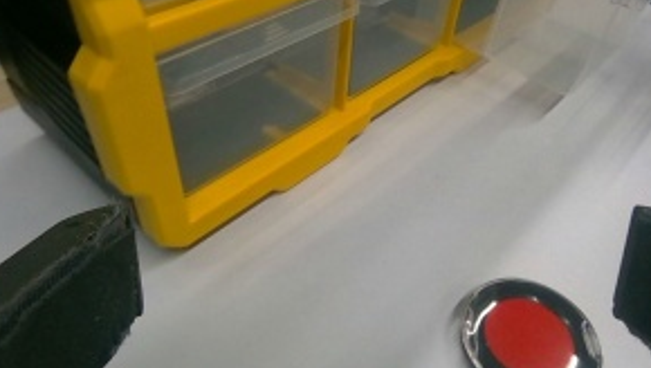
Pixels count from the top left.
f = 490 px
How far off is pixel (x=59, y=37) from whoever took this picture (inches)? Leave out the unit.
7.1
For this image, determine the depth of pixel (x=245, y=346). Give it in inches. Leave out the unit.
8.7
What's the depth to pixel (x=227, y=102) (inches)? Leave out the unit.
9.3
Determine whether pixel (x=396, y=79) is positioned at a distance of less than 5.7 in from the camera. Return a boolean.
False
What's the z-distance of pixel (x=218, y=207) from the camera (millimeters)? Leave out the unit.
249
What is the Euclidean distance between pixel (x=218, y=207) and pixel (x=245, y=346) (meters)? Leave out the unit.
0.071
